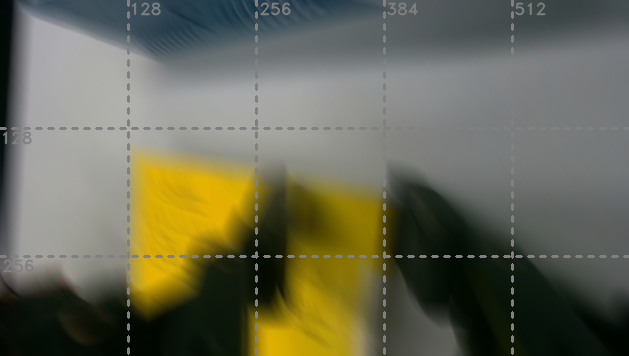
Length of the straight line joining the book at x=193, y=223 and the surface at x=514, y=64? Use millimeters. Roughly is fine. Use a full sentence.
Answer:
Measured in 3D, the distance from the book at x=193, y=223 to the surface at x=514, y=64 is 132 millimeters.
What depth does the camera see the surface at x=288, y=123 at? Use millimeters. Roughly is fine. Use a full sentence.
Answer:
The camera sees the surface at x=288, y=123 at a depth of 142 millimeters.
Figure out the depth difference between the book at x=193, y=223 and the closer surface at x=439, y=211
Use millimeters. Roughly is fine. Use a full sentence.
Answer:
The book at x=193, y=223 is more remote from the camera than the surface at x=439, y=211 by 71 millimeters.
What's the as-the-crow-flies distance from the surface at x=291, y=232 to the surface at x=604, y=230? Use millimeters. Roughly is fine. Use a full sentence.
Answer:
The surface at x=604, y=230 lies at a distance from the surface at x=291, y=232 of about 78 millimeters.
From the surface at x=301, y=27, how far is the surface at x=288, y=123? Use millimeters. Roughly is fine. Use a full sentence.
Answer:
A straight line from the surface at x=301, y=27 to the surface at x=288, y=123 would be 42 millimeters long.
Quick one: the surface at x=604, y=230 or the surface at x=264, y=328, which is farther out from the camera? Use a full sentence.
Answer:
Comparing the surface at x=264, y=328 with the surface at x=604, y=230, the object at greater depth is the surface at x=264, y=328.
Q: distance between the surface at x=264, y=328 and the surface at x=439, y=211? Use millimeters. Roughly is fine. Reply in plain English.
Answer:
Straight-line distance, the surface at x=264, y=328 to the surface at x=439, y=211: 70 millimeters.
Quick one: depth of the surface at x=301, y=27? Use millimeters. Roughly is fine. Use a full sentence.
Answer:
The distance from the camera to the surface at x=301, y=27 comes out to 139 millimeters.
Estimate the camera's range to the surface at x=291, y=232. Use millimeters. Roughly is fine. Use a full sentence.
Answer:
Looking through the camera, the surface at x=291, y=232 is about 86 millimeters away.
